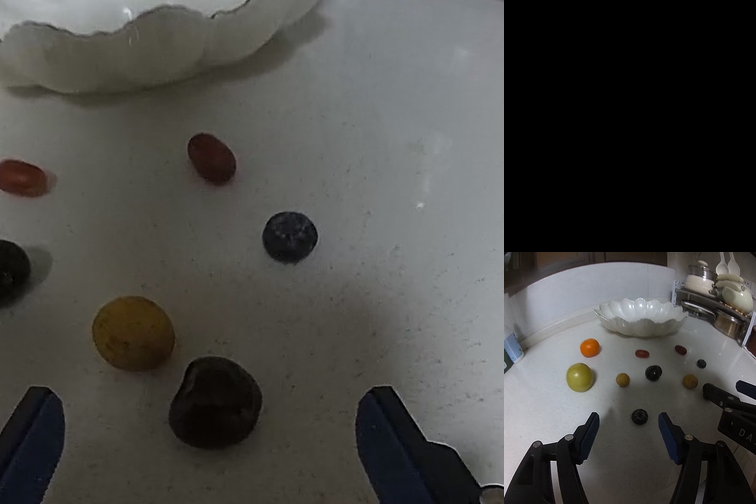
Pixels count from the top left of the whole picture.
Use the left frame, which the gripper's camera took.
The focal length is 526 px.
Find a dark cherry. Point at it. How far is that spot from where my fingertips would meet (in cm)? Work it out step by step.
Where the fingertips would meet: pixel (215, 395), depth ≈ 12.9 cm
Dark cherry: pixel (212, 402), depth ≈ 15.0 cm
Ahead = object depth − fingertip depth = 15.0 − 12.9 = 2.1 cm
Right of the fingertips ≈ -0.1 cm
Down from the fingertips ≈ 0.8 cm
Straight-line distance = √(ahead² + right² + down²) = √(2.1² + (-0.1)² + 0.8²) = 2.2 cm
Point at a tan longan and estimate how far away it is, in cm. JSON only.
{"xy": [133, 332], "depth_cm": 16.8}
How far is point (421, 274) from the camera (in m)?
0.202
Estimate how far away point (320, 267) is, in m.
0.208
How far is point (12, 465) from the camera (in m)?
0.081
